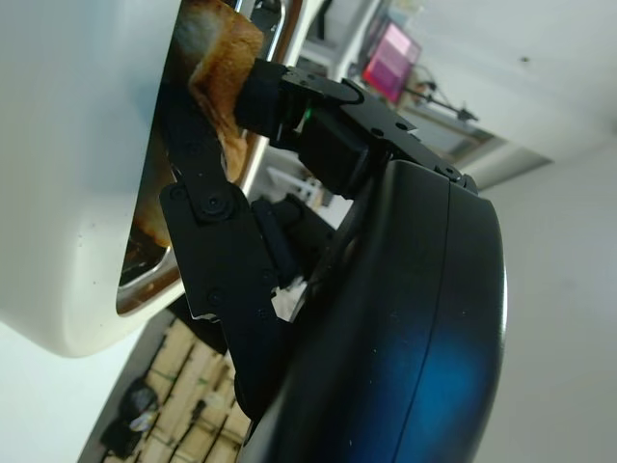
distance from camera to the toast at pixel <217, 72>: 94mm
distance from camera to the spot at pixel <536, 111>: 2531mm
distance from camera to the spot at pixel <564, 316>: 2058mm
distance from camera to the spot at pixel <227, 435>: 2957mm
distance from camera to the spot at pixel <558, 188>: 2720mm
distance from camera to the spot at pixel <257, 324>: 70mm
